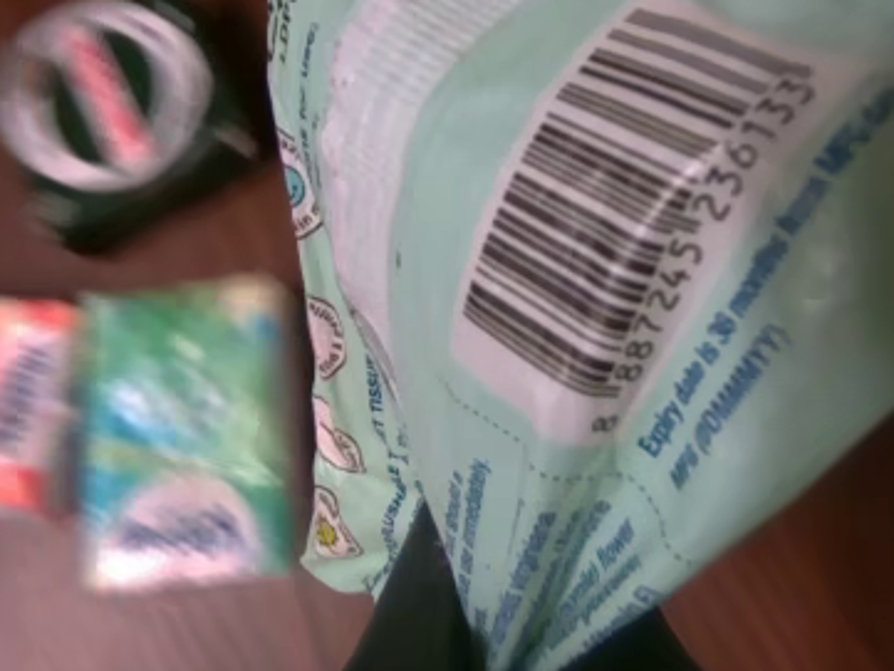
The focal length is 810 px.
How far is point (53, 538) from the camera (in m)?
0.22
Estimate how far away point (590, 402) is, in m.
0.06
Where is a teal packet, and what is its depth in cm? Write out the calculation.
Pixel: (182, 345)
Edges: (180, 287), (187, 584)
Span in pixels = √((187 - 180)² + (584 - 287)²) = 297 px
True span ≈ 7.2 cm
Distance from the camera = focal length · true span / span in pixels = 810 · 7.2 / 297 = 19.6 cm
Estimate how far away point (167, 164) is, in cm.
21.9
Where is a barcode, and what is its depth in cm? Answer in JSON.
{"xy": [605, 209], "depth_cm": 5.9}
